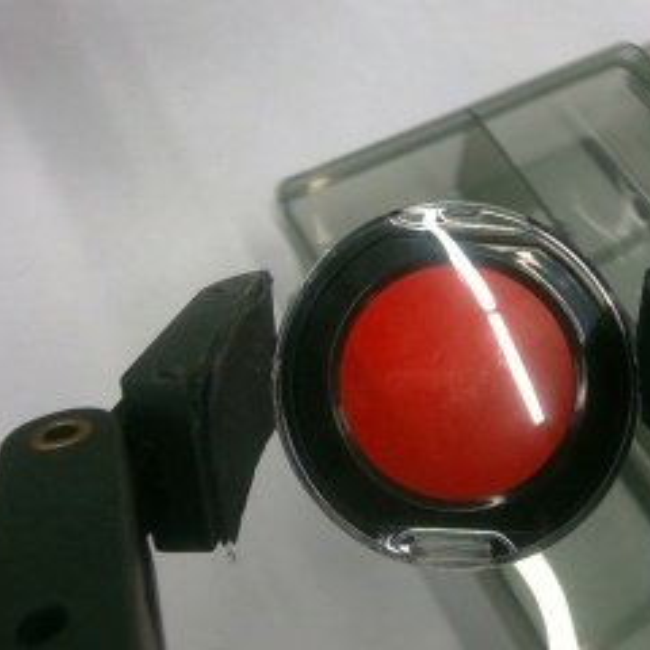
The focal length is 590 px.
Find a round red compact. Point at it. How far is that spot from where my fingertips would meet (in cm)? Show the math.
Where the fingertips would meet: at (460, 359), depth ~ 11.2 cm
Round red compact: at (456, 375), depth ~ 8.6 cm
Ahead = object depth - fingertip depth = 8.6 - 11.2 = -2.6 cm
Right of the fingertips ~ -0.3 cm
Down from the fingertips ~ 0.1 cm
Straight-line distance = sqrt(ahead**2 + right**2 + down**2) = sqrt((-2.6)**2 + (-0.3)**2 + 0.1**2) = 2.6 cm
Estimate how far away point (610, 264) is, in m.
0.205
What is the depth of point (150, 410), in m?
0.069
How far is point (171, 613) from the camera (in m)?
0.154
